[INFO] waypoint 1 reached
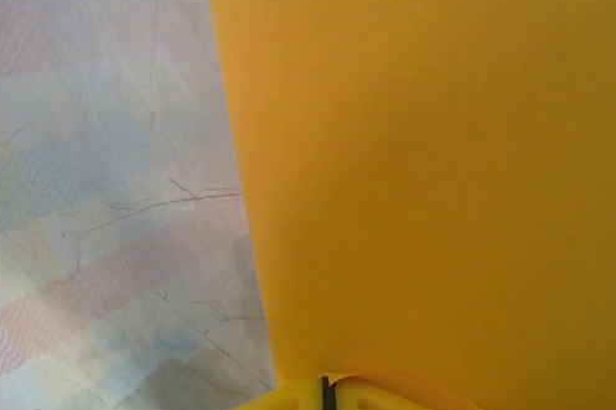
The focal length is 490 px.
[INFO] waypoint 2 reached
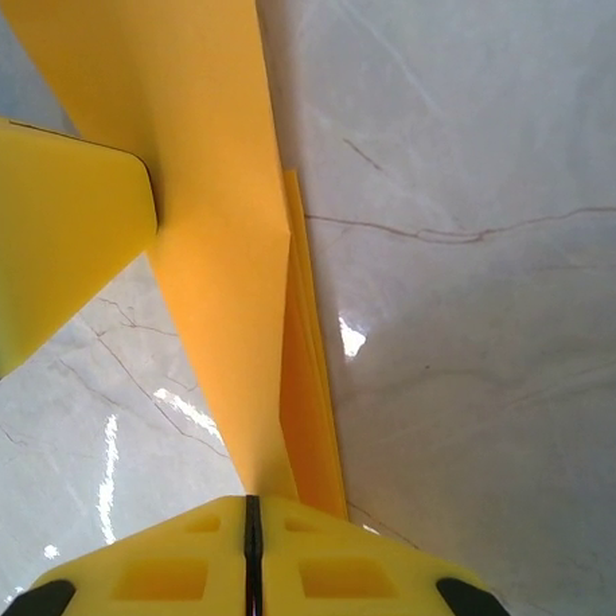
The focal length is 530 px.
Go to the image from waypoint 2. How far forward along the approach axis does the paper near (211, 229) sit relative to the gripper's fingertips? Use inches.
0.7 in
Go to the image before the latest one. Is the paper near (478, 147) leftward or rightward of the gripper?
right
